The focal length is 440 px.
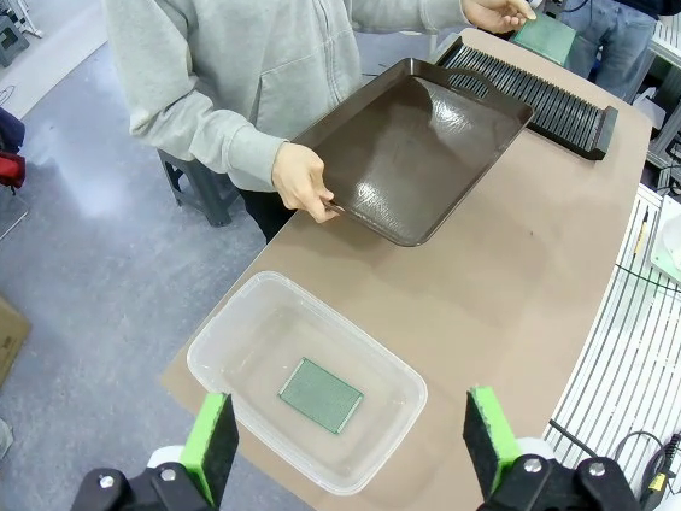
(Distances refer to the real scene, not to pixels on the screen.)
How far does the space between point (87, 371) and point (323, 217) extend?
153.2 cm

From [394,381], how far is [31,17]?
497.9 cm

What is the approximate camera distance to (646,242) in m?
0.917

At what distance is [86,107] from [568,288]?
2.824m

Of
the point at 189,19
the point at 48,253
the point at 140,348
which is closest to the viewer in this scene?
the point at 189,19

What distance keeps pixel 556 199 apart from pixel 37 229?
236.7cm

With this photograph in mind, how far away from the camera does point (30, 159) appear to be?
2.203m

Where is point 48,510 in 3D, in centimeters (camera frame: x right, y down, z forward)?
(-124.2, 106.2, 130.1)

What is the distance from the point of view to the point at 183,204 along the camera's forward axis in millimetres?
1943

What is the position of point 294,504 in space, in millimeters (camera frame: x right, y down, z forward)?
(-164, 864, 1337)

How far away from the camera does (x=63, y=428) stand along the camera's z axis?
1.476m

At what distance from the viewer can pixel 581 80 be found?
991mm

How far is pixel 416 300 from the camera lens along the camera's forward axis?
0.745m

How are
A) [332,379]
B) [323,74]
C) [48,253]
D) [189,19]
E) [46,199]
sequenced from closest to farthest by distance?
[189,19] → [332,379] → [323,74] → [48,253] → [46,199]

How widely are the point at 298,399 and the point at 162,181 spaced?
1685 millimetres

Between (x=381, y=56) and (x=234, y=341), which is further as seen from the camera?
(x=381, y=56)

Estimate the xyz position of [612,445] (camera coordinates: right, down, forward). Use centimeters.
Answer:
(56.4, 39.2, 71.5)

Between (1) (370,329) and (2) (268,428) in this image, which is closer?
(2) (268,428)

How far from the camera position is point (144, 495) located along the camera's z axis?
3.41 inches

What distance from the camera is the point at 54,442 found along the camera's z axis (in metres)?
1.444

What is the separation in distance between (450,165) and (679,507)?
23.89 inches

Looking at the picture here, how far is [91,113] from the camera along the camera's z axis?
7.637 feet

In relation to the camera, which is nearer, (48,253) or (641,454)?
(641,454)
